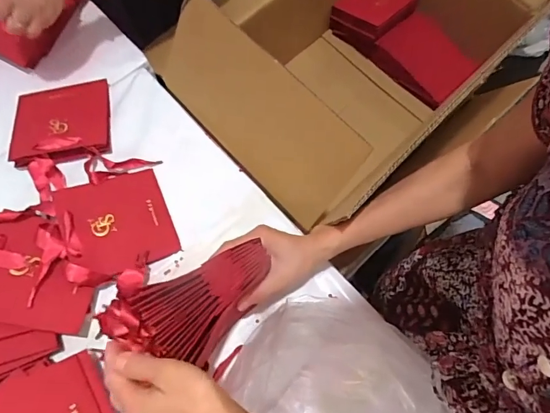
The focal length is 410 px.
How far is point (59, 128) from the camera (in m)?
0.623
